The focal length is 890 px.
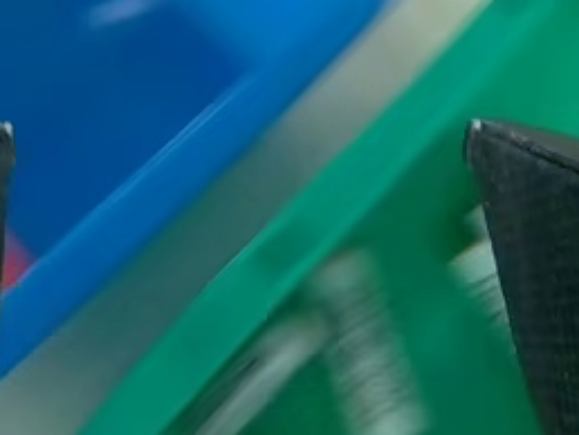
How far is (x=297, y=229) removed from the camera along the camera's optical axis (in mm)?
182

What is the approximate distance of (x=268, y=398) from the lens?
197 mm

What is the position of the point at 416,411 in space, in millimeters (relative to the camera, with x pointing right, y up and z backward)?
(26, -42, -209)

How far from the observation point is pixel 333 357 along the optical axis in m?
0.21

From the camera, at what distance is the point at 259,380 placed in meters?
0.20

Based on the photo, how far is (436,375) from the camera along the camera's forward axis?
211 mm

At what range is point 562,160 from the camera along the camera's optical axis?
0.09m

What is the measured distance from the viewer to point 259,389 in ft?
0.64

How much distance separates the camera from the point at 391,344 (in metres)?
0.21

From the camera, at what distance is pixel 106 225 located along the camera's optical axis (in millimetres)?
154
